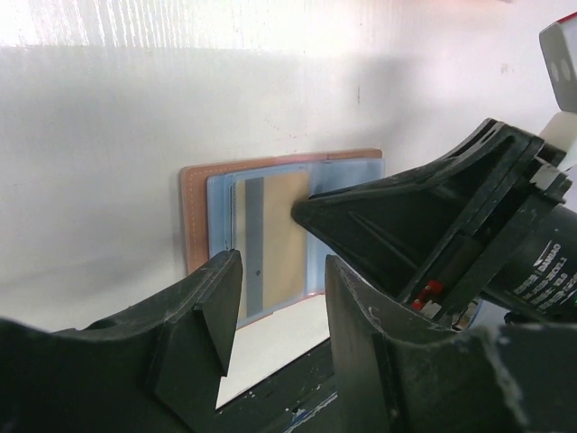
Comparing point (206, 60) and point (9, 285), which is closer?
point (9, 285)

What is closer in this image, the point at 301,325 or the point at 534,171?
the point at 534,171

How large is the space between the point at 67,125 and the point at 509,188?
0.187m

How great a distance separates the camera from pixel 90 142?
0.469 feet

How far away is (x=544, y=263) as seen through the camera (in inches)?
6.27

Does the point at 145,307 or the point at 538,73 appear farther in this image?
the point at 538,73

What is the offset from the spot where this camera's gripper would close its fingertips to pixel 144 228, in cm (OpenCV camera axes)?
(-6.6, -1.2, 1.8)

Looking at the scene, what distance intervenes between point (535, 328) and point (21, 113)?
0.526 ft

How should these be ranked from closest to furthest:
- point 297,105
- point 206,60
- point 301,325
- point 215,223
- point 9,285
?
point 9,285 → point 206,60 → point 215,223 → point 297,105 → point 301,325

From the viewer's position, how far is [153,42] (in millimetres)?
148

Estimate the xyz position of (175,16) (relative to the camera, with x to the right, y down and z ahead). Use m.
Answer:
(-0.050, -0.087, 0.150)

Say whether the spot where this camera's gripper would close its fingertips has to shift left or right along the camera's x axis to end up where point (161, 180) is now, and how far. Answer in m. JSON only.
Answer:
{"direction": "left", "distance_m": 0.057}

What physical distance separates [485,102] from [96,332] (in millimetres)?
402

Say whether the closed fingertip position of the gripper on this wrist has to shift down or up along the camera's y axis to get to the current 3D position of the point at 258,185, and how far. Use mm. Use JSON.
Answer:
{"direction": "up", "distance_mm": 35}

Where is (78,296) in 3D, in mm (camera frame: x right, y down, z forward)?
(-96, 34, 157)

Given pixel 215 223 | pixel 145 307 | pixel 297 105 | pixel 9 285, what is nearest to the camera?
pixel 145 307

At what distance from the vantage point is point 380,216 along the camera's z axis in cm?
19.4

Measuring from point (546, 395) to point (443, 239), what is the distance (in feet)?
0.491

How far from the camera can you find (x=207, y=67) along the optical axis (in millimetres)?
166

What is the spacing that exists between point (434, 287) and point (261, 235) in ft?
0.323

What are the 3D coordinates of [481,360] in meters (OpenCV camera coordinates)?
(0.017, 0.013, 0.032)

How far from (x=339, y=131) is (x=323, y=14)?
6.9 cm

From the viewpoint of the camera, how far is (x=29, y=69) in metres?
0.124

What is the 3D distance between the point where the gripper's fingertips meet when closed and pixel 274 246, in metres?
0.069

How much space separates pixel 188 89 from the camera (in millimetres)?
163

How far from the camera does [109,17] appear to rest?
5.33 inches

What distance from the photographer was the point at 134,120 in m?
0.152
